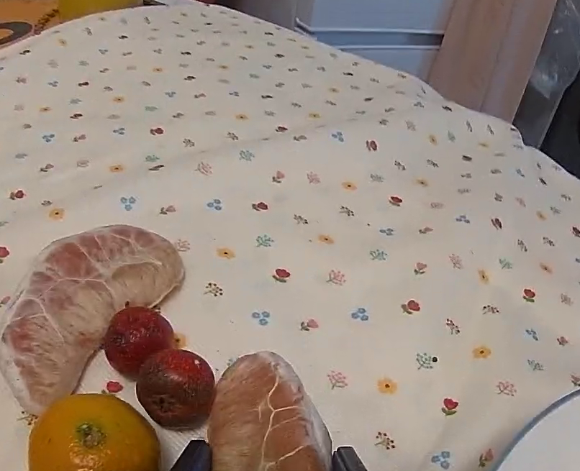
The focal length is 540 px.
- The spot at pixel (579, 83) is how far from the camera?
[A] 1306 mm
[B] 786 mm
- A
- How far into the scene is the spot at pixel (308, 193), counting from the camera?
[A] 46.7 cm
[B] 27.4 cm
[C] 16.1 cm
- B
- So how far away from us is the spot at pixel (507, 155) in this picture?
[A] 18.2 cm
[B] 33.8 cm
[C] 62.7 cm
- B
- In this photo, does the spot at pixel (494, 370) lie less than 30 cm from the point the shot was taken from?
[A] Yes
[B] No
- A
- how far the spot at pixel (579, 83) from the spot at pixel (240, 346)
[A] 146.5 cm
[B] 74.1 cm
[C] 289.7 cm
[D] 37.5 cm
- A
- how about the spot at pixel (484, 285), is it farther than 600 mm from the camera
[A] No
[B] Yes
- A
